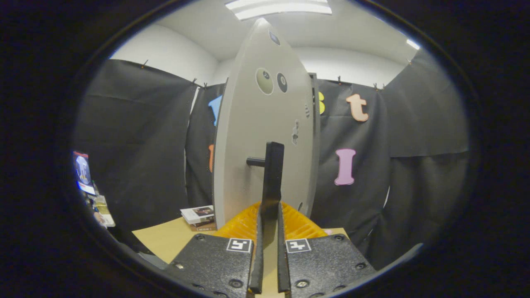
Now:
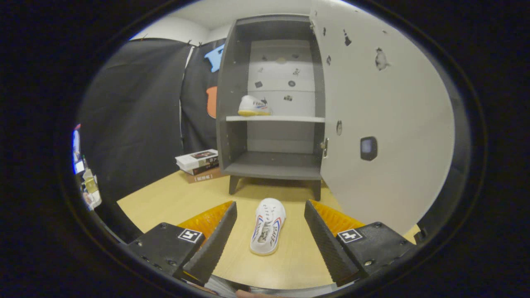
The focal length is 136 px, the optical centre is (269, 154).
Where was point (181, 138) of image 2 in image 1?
[186, 185]
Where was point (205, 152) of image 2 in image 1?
[205, 208]
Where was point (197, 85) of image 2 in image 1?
[201, 137]
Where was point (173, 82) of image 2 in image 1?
[178, 130]
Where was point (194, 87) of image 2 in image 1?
[198, 138]
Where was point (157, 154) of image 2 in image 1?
[163, 196]
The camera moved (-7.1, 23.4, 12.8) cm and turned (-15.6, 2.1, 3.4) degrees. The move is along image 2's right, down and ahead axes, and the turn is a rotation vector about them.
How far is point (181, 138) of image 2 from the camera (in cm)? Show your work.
In image 1: (186, 185)
Lens distortion: too large to triangulate
Estimated depth ≈ 98.4 cm
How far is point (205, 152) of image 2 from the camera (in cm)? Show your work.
In image 1: (205, 208)
Lens distortion: too large to triangulate
Estimated depth ≈ 72.2 cm
